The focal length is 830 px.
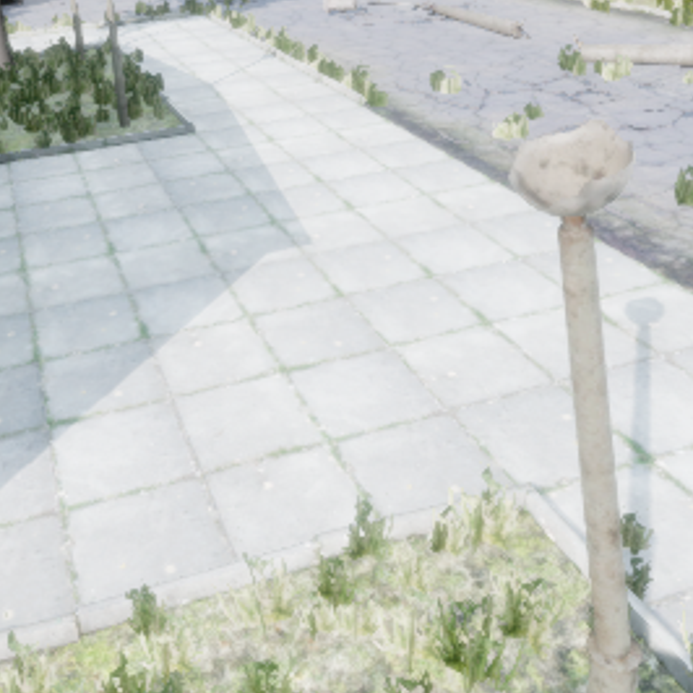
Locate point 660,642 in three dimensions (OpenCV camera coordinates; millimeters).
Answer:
(1593, 1482, 5008)

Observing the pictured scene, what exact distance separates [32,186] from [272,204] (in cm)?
360

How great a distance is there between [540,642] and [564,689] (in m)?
0.23

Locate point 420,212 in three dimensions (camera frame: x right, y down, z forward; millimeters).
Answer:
(865, -1661, 10154)

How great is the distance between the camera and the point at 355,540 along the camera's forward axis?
17.9ft

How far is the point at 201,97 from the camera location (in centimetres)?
1488

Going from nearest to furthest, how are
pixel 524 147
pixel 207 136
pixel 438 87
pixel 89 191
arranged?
pixel 524 147, pixel 89 191, pixel 207 136, pixel 438 87

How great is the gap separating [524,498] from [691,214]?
548cm

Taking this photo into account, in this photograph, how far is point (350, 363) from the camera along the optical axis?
742 centimetres

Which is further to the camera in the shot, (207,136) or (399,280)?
(207,136)

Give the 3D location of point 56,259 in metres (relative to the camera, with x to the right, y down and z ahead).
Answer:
(-3.33, -1.00, 9.17)

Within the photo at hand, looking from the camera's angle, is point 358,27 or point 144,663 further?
point 358,27

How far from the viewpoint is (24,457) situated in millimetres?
6317

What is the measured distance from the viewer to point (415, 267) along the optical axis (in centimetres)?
894

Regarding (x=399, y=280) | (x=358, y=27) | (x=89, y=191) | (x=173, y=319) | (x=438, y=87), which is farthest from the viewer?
(x=358, y=27)

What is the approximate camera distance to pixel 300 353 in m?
7.55

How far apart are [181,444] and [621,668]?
3817mm

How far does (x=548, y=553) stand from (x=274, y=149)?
8.12 m

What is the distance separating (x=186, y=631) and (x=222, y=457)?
1.75 meters

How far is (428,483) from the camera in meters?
6.18

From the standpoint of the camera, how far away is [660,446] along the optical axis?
655 cm

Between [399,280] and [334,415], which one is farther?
[399,280]

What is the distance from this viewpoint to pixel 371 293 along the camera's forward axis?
27.8 feet
